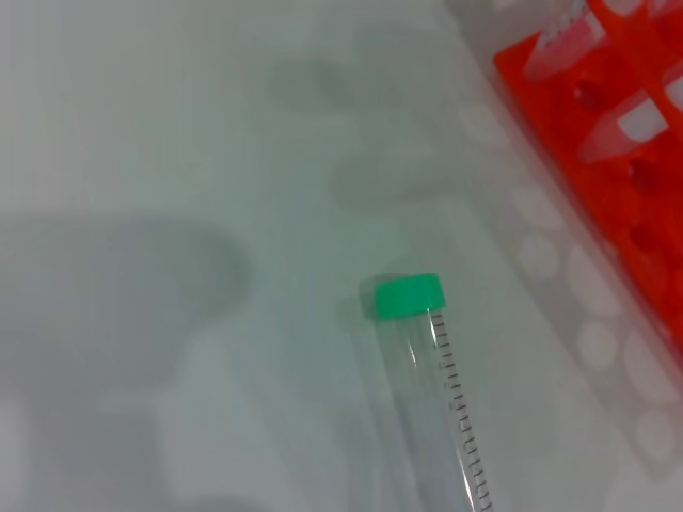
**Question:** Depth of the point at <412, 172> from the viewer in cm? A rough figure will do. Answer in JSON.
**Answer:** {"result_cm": 21}

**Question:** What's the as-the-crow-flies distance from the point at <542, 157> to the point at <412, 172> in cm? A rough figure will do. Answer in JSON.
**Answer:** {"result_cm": 5}

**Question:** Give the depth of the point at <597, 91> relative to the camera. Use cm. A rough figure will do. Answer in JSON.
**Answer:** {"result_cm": 23}

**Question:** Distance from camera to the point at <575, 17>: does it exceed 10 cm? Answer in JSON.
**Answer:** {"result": true}

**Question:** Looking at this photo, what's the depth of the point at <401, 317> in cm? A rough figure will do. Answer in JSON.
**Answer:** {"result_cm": 19}

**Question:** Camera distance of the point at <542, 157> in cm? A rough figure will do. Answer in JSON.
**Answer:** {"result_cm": 23}

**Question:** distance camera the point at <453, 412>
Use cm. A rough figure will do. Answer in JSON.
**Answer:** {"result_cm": 19}

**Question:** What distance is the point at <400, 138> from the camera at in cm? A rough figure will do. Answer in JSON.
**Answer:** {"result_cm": 22}

